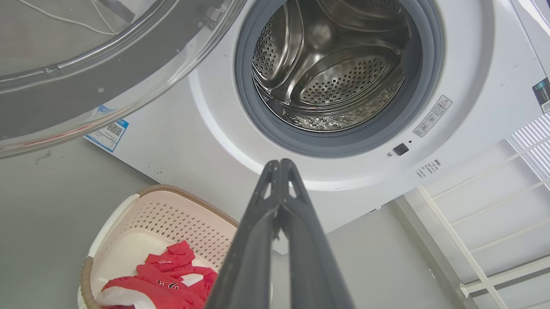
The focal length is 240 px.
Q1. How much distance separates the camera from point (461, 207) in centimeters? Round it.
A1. 168

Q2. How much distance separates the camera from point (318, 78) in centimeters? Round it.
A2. 80

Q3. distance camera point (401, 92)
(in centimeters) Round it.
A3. 43

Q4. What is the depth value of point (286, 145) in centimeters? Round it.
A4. 51

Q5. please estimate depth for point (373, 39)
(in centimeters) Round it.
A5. 70

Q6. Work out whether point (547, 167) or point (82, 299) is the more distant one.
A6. point (547, 167)

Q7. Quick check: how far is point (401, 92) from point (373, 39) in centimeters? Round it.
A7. 35

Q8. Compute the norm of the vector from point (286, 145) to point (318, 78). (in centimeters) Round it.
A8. 39

